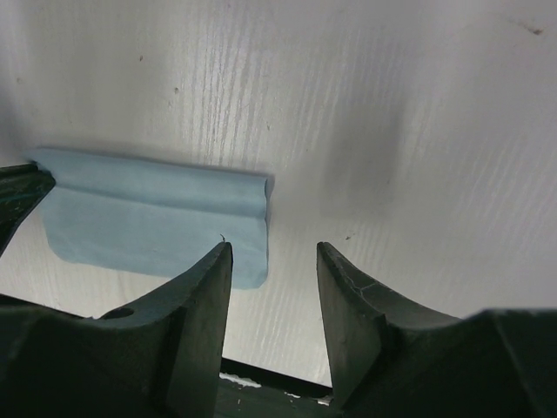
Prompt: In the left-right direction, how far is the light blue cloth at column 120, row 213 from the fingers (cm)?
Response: Left by 8.7 cm

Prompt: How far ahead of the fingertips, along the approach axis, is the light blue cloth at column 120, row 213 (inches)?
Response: 1.5 in

